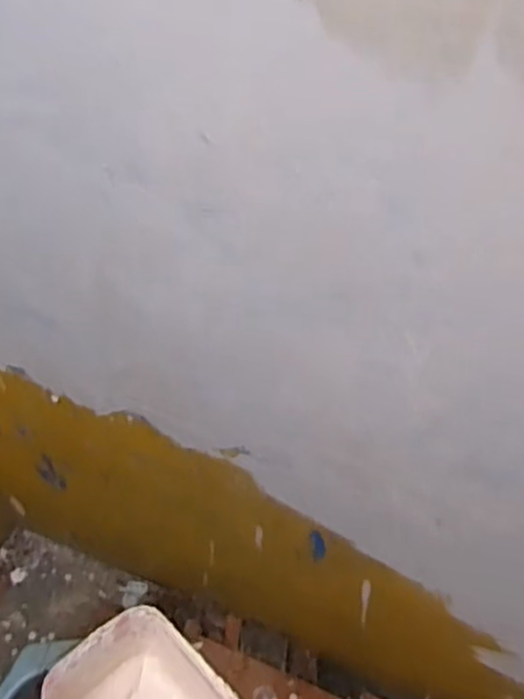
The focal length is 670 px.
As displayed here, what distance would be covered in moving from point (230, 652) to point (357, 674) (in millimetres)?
266

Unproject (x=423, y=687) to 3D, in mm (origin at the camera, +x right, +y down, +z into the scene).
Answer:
(323, 666, 1363)

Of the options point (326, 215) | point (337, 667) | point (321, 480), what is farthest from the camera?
point (337, 667)

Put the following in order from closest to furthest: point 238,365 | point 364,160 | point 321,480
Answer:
1. point 364,160
2. point 238,365
3. point 321,480

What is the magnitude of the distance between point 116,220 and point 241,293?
0.14 m

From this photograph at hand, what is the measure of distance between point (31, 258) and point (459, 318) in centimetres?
48.1

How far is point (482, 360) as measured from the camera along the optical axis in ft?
1.90

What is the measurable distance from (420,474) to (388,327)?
0.790 ft

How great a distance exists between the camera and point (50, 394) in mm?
998

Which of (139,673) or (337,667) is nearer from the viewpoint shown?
(139,673)

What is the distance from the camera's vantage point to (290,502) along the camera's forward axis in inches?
37.14

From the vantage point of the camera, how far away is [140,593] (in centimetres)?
153.7

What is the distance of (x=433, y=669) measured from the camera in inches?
51.97

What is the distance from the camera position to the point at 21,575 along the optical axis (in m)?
1.56

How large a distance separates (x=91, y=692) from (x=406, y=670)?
3.115 ft

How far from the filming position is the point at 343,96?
0.44 meters

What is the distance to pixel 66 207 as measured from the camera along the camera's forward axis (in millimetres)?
672

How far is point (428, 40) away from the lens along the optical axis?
392 millimetres

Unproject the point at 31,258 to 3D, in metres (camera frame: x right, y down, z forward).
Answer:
(-0.262, -0.106, 0.767)

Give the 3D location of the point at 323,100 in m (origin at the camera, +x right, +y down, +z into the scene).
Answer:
(0.043, -0.172, 0.452)

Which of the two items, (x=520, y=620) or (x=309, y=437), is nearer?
(x=309, y=437)

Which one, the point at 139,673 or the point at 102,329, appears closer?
the point at 139,673

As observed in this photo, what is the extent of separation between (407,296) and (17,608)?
1.31 metres
